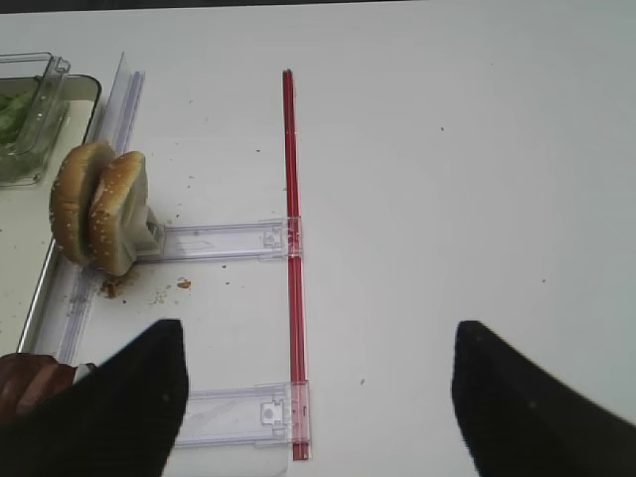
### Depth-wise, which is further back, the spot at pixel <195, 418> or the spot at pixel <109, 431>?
the spot at pixel <195, 418>

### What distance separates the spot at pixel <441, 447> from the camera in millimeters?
roughly 280 mm

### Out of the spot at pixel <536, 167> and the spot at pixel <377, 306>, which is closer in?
the spot at pixel <377, 306>

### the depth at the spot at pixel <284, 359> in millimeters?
roughly 310 mm

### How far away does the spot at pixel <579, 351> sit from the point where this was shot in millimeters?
roughly 311 mm

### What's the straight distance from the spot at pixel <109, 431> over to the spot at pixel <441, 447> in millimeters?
roughly 244 mm

